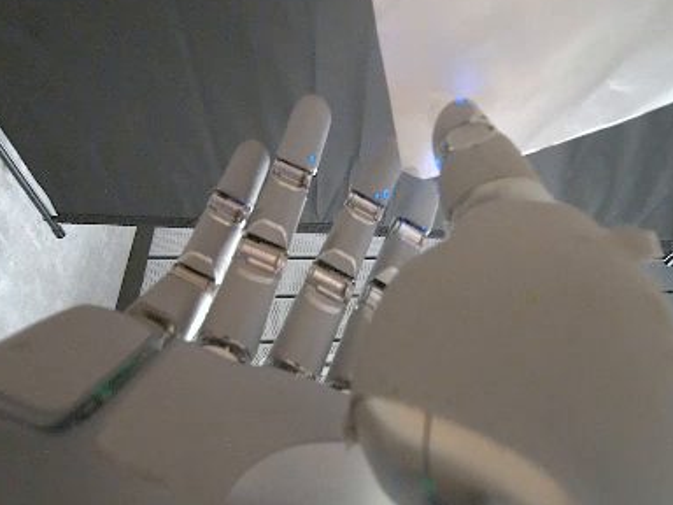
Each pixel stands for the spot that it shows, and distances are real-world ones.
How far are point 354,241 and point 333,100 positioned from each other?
1.987 feet

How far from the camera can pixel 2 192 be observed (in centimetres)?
87.0

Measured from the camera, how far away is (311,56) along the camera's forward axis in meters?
0.635

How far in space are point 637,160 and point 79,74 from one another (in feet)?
3.470

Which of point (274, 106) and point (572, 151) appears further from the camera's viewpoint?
point (572, 151)

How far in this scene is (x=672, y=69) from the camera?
0.127 meters

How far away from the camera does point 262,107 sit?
694 mm

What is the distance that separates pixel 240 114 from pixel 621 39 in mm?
656

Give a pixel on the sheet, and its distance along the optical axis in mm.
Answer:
(596, 34), 122 mm

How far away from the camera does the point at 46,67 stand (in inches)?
24.94

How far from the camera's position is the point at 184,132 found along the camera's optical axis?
0.726 metres

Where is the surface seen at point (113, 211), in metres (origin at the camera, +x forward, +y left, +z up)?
(0.863, 0.504, 0.085)

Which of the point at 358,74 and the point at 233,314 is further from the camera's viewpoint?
the point at 358,74

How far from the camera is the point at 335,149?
0.765m

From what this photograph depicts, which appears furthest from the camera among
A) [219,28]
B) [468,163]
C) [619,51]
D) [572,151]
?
[572,151]

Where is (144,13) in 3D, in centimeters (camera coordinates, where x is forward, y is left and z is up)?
(58.2, 28.4, 32.5)

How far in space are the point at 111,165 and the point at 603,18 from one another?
85.1cm

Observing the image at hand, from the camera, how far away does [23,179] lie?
79.3 cm
